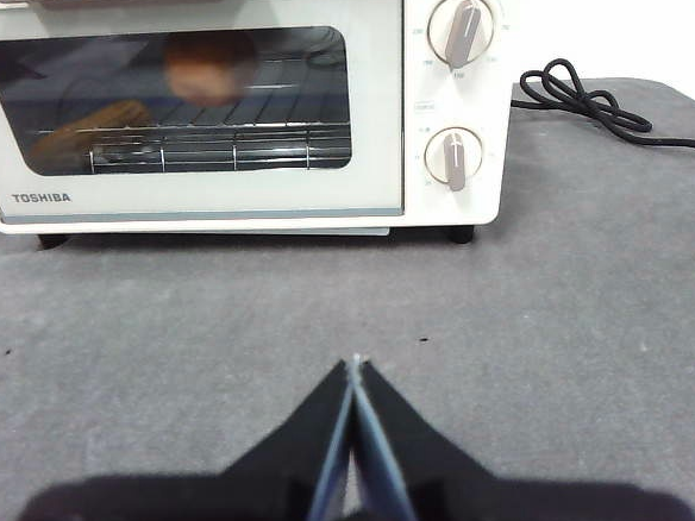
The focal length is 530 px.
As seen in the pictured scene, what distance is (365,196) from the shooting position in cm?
36.5

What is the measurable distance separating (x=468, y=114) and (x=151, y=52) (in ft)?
0.630

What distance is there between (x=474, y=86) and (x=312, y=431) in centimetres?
27.4

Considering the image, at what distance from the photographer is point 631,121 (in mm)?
591

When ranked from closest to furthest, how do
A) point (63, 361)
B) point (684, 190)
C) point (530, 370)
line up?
point (530, 370) → point (63, 361) → point (684, 190)

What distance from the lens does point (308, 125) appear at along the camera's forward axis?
1.121ft

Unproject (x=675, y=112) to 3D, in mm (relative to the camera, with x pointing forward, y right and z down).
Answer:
(616, 378, -171)

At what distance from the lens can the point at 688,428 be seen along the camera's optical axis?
25.3 centimetres

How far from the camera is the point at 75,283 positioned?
0.378 metres

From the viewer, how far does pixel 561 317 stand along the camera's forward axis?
1.068ft

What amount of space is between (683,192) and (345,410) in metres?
0.459

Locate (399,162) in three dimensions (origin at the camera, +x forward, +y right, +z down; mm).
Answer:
(350, 34, -64)

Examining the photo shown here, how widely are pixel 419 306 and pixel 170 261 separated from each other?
0.615 feet

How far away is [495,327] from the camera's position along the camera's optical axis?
32.1cm

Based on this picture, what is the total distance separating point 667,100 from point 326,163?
520mm

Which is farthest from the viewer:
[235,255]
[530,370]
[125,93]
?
[235,255]

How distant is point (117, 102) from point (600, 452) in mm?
336

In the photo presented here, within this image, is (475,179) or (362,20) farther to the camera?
(475,179)

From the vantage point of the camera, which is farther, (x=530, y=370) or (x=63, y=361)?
(x=63, y=361)

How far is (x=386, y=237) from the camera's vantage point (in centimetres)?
41.3

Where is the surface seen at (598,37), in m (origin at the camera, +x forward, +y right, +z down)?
(0.717, 0.334, -0.298)

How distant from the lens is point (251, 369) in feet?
0.985

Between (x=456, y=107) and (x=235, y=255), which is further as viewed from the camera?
(x=235, y=255)
